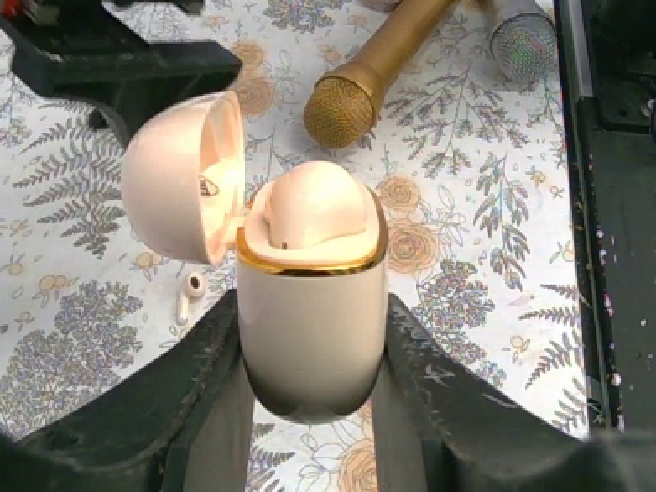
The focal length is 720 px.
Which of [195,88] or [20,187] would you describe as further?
[20,187]

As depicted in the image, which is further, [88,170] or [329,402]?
[88,170]

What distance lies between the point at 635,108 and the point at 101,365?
15.90 inches

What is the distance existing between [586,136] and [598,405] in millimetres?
201

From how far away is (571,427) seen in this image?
0.400m

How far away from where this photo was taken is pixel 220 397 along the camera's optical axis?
0.297ft

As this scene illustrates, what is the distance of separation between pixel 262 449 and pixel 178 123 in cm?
5.4

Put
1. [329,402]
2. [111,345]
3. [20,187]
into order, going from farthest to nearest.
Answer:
[20,187] > [111,345] > [329,402]

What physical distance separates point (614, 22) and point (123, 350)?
16.57 inches

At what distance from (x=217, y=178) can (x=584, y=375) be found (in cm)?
35.3

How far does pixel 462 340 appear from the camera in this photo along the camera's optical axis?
1.402ft

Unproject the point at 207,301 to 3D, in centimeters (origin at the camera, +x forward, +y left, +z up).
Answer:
(43.8, 7.3, -3.3)

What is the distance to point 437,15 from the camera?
21.90 inches

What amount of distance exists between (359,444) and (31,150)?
483 millimetres

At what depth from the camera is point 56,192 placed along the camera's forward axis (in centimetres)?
48.0

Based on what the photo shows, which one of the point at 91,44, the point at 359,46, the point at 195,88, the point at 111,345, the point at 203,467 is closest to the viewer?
the point at 203,467

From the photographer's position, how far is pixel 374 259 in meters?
0.100

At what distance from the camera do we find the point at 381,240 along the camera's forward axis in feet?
0.339

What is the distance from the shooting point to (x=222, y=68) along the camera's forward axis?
311 millimetres

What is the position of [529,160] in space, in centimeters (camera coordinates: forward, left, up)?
(50.3, -14.1, 6.0)

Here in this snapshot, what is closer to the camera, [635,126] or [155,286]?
[155,286]

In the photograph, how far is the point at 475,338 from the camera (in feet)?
1.405

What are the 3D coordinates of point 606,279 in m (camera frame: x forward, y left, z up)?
(0.451, -0.173, -0.021)
